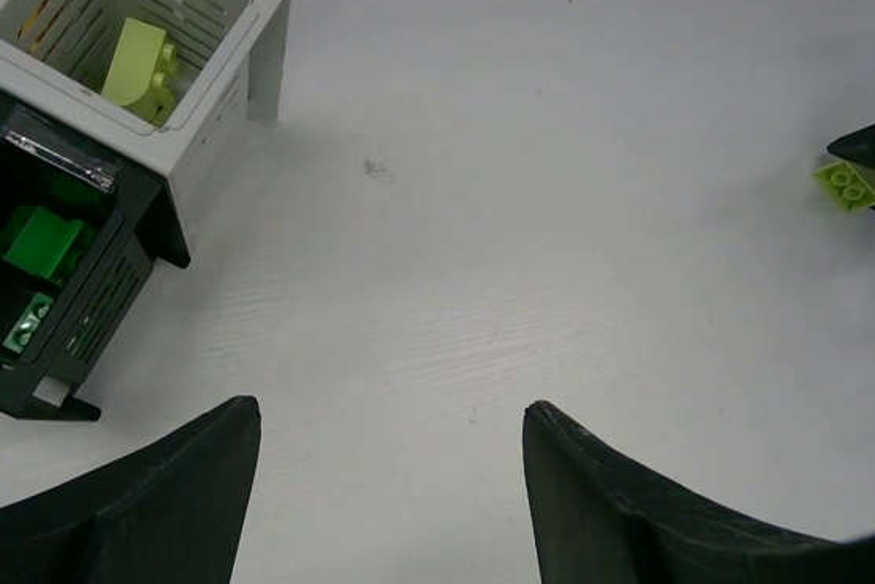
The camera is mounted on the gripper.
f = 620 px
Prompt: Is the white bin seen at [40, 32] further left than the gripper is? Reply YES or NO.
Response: YES.

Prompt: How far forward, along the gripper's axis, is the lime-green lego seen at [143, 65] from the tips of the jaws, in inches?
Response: Something like 8 in.

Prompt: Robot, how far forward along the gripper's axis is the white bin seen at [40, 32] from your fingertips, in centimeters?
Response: About 19 cm, forward only.

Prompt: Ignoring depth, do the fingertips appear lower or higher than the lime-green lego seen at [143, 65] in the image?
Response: The fingertips are lower in the image.

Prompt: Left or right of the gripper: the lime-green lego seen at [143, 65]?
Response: From what I can see, left.

